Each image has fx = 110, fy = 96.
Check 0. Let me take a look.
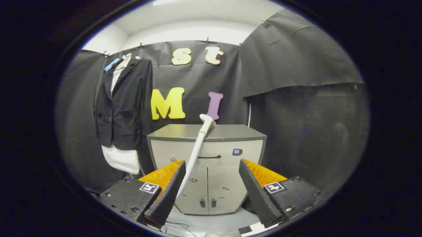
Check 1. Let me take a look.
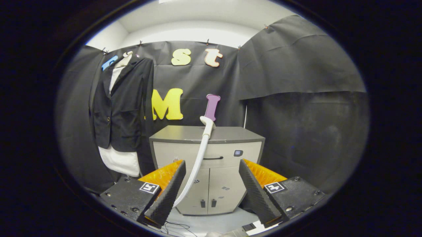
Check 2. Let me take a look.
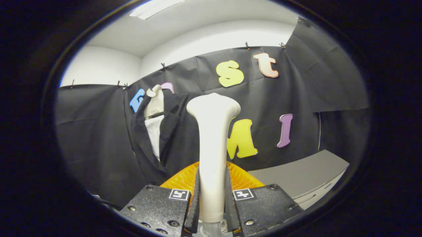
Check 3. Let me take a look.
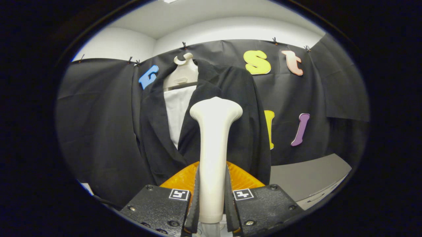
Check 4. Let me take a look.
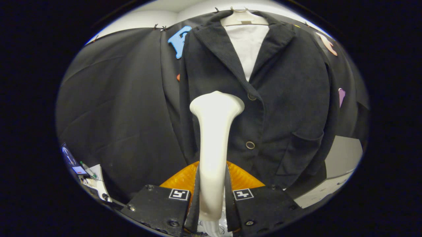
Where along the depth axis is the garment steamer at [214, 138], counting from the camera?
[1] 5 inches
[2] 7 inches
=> [1]
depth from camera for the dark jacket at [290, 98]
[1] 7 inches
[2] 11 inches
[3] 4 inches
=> [1]
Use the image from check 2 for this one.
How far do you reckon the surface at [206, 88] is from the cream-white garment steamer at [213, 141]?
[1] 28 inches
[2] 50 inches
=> [1]
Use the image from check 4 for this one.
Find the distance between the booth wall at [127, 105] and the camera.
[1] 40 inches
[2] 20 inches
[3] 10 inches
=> [2]
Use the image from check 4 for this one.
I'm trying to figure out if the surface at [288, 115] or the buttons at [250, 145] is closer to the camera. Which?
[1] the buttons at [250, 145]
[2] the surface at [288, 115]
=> [2]
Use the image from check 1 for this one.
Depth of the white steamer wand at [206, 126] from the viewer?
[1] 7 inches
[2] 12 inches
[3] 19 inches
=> [3]
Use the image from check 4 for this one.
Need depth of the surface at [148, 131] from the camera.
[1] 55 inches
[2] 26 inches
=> [2]
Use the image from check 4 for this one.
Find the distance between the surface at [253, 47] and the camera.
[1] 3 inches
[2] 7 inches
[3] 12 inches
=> [2]
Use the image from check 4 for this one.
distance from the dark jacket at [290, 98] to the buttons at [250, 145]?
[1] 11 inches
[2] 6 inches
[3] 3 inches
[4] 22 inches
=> [2]
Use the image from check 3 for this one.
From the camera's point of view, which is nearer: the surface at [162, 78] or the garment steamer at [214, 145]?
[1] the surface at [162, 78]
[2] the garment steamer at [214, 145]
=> [2]
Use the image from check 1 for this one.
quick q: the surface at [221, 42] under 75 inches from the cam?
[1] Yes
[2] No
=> [1]
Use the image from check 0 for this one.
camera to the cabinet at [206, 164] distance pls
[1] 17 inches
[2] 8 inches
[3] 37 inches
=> [1]
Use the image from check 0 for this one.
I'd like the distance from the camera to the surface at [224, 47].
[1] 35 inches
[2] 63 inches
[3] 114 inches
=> [1]
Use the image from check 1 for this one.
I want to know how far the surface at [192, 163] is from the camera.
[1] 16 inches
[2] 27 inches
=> [1]
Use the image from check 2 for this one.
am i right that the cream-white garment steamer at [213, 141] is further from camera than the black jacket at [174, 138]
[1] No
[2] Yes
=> [1]
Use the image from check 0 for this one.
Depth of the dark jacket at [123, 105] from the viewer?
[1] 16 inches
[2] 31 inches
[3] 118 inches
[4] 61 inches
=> [1]
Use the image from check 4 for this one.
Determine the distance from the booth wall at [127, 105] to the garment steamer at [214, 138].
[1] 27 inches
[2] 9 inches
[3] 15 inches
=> [1]
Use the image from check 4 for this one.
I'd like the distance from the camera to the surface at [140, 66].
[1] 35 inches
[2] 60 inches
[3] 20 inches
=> [3]
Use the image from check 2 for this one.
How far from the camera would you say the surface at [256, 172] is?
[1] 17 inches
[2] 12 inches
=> [1]
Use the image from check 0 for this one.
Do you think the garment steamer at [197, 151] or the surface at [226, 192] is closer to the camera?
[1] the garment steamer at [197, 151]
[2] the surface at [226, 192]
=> [1]
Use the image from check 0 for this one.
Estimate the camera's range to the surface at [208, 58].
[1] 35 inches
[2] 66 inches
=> [1]
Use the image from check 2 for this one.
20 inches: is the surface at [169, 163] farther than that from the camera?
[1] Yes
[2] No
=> [2]
